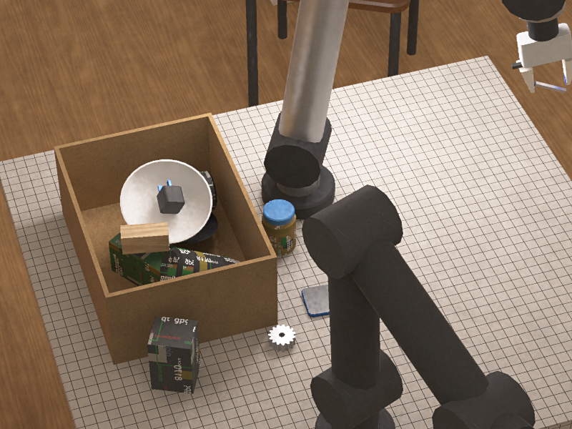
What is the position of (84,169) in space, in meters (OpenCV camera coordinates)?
(-0.374, -0.084, 3.117)

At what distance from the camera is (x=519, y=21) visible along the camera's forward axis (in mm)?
4946

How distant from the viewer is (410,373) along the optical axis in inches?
113.91

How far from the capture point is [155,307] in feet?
9.34

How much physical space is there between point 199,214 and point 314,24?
41.8 centimetres

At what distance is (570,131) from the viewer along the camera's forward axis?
458.8cm

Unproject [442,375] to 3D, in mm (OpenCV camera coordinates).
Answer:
(225, 231, 2413)

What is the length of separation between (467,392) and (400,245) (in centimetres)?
74.0

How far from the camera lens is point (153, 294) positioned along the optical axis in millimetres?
2825

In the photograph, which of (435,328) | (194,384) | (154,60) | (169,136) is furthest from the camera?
(154,60)

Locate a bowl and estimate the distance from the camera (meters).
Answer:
(146, 202), 3.046 meters

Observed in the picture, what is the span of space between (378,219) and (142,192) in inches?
28.65

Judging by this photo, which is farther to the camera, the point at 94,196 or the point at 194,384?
the point at 94,196

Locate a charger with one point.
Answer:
(170,199)

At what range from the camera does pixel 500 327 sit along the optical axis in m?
2.97

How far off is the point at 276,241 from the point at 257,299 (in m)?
0.18

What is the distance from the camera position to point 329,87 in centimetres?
299.7

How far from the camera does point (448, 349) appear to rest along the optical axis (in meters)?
2.42

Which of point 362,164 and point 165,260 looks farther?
point 362,164
